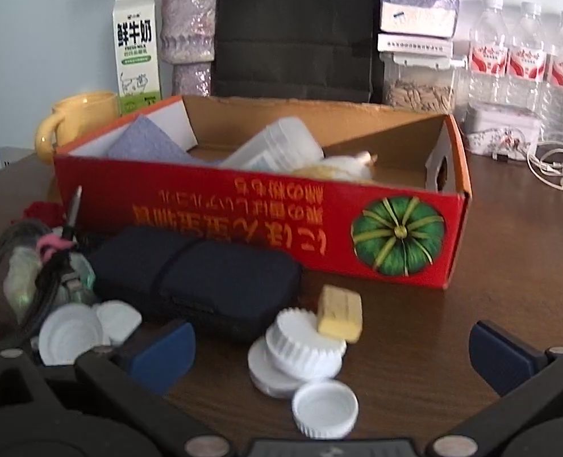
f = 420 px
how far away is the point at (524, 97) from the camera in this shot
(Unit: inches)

21.2 in

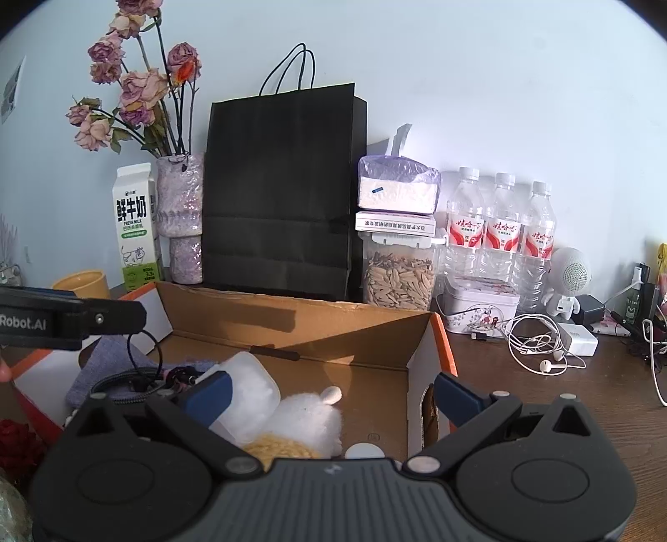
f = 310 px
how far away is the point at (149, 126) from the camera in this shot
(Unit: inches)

15.6 in

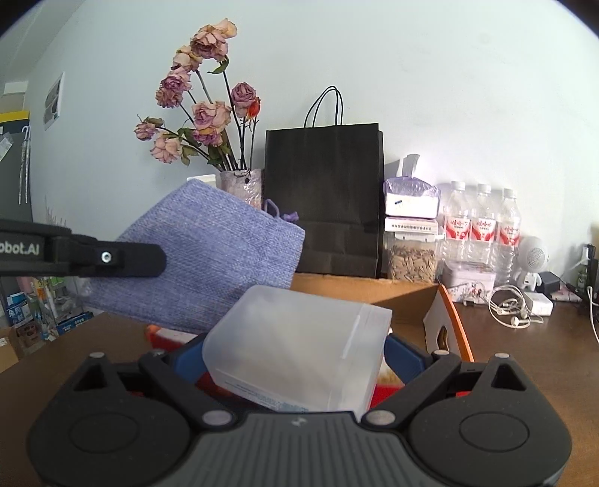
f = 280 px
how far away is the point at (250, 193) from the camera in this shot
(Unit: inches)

23.7 in

